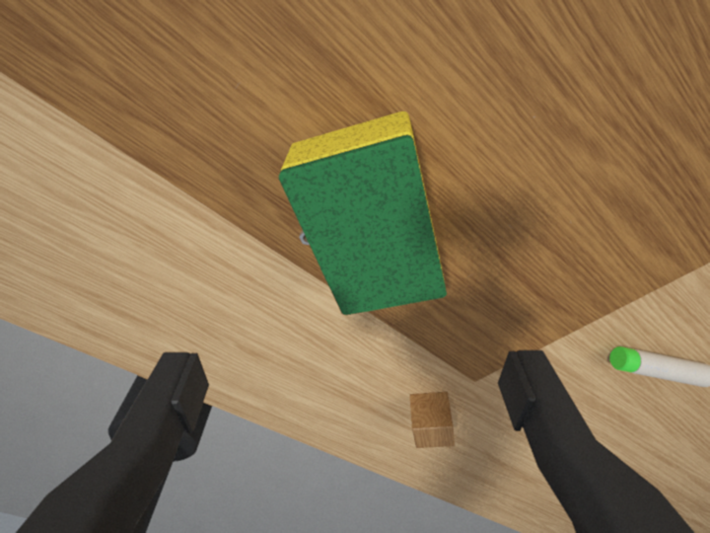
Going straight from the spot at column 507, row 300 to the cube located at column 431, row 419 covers 13 cm.
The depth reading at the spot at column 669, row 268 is 26 cm.
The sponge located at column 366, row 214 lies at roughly 20 cm from the camera.
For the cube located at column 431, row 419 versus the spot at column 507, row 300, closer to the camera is the spot at column 507, row 300.
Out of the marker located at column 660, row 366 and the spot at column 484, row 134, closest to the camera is the spot at column 484, row 134.
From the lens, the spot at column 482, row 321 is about 30 cm away.
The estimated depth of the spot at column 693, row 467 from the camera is 43 cm.
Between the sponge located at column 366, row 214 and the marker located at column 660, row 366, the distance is 27 cm.
